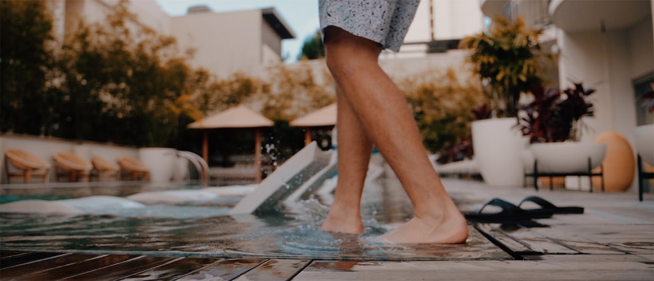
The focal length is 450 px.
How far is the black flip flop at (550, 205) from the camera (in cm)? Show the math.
Edges: (521, 200), (584, 212)
Physical size ≈ 21.7 cm
Size in the image = sqrt((584 - 521)^2 + (212 - 200)^2) = 64 px
Depth = focal length * physical size / size in the image = 450 * 21.7 / 64 = 152.6 cm
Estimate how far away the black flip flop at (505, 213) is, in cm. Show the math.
Edges: (463, 214), (553, 214)
Physical size ≈ 27.9 cm
Size in the image = 553 - 463 = 90 px
Depth = focal length * physical size / size in the image = 450 * 27.9 / 90 = 139.5 cm
